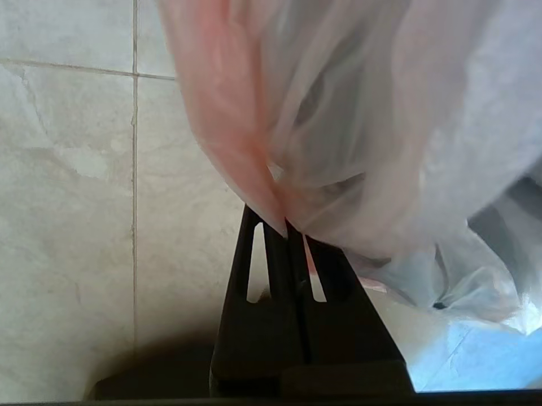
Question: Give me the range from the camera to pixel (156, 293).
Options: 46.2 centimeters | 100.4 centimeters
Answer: 46.2 centimeters

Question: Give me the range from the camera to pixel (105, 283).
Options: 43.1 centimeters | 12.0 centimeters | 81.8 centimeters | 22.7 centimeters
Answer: 43.1 centimeters

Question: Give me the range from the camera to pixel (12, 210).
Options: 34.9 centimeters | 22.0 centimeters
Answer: 34.9 centimeters

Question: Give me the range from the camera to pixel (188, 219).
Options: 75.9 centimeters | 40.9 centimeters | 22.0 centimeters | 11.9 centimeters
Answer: 40.9 centimeters

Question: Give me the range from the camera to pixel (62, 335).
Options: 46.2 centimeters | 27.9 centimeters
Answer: 46.2 centimeters

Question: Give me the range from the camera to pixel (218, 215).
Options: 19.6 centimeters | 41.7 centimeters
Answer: 41.7 centimeters

